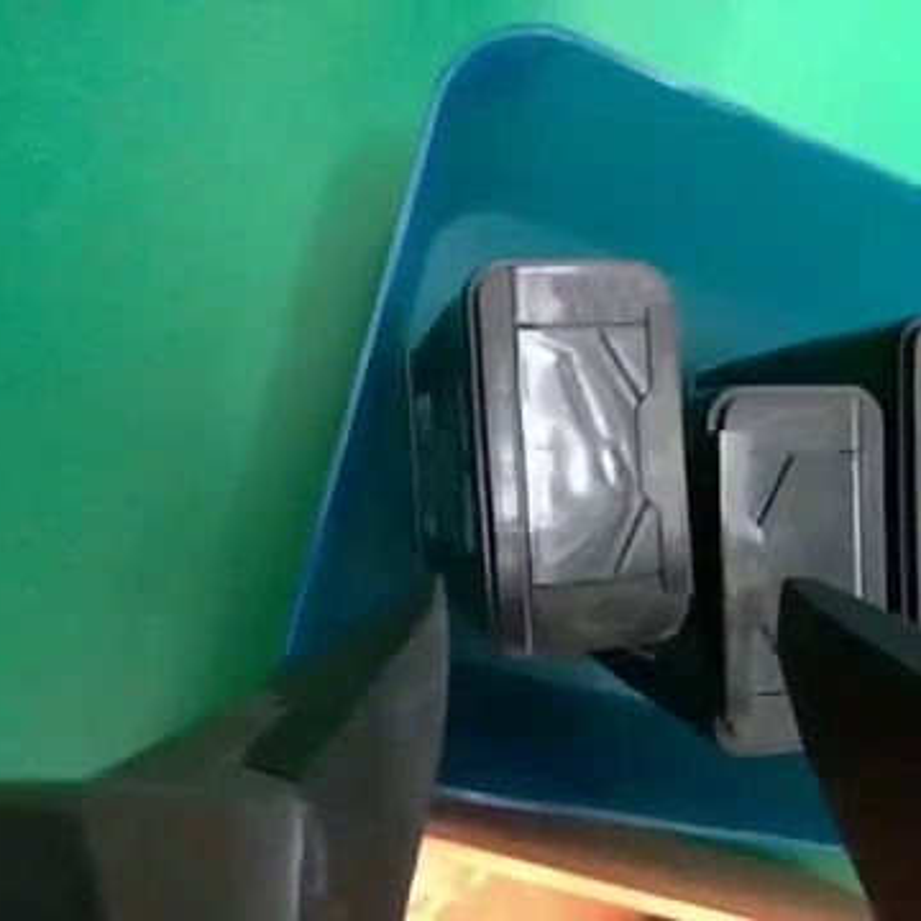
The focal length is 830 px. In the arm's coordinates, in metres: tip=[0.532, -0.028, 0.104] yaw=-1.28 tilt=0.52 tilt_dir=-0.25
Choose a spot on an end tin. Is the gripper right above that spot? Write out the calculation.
End tin: pixel (558, 448)
Spot straight below the gripper: (586, 597)
Gap right in the picture ~ -0.005 m
Gap up in the picture ~ 0.022 m
Picture right, in the arm's axes = (cos(yaw), sin(yaw)) = (cos(-1.28), sin(-1.28)) = (0.287, -0.958)
Picture up, in the arm's axes = (-sin(yaw), cos(yaw)) = (0.958, 0.287)
Move = gap right * picture right + gap up * picture up = -0.005 * (0.287, -0.958) + 0.022 * (0.958, 0.287) = (0.020, 0.011) m
Target = tip + move = (0.532, -0.028) + (0.020, 0.011) = (0.552, -0.017) m
Distance to move = sqrt(0.020**2 + 0.011**2) = 0.023 m
Lined up (within 0.02 m)? 0.023 >= 0.02, so no
